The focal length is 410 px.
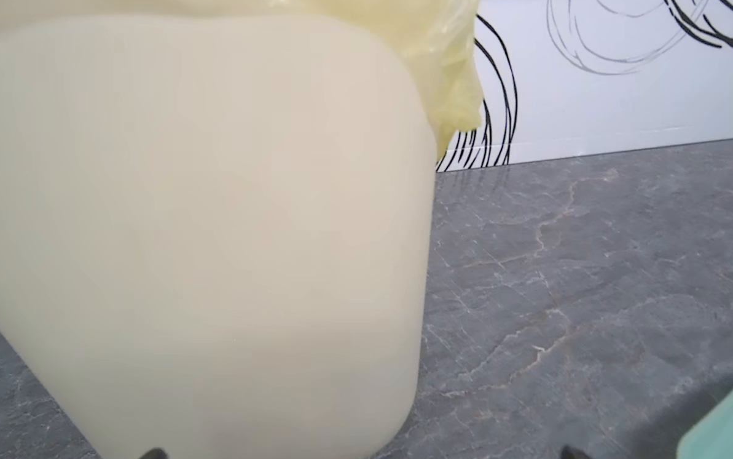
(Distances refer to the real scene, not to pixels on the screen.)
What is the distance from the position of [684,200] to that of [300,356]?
436 mm

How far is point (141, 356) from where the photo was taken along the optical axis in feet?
0.50

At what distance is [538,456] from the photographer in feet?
0.72

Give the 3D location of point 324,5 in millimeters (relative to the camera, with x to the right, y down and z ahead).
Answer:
(-10, -50, 98)

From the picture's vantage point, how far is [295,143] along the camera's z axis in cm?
11.6

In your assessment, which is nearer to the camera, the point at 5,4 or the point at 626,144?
the point at 5,4

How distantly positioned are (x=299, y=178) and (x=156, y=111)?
0.04 metres

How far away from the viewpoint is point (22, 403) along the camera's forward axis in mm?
263

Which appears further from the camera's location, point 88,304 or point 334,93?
point 88,304

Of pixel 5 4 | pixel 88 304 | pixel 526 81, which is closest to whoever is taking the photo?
pixel 5 4

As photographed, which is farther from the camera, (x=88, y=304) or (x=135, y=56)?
(x=88, y=304)

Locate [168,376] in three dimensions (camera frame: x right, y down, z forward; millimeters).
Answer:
(-77, 53, 160)

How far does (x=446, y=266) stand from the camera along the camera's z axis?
35.1 cm

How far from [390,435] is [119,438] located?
0.427 feet

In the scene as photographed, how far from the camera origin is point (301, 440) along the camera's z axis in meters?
0.20

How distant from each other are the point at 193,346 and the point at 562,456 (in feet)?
0.40

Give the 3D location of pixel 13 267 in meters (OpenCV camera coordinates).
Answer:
(-0.110, 0.011, 0.128)

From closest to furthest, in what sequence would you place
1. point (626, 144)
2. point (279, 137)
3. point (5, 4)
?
1. point (5, 4)
2. point (279, 137)
3. point (626, 144)

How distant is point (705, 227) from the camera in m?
0.38

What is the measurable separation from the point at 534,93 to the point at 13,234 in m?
0.54

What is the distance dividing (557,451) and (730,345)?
15.1 centimetres

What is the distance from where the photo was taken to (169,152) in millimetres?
108

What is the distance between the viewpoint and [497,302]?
0.31 m
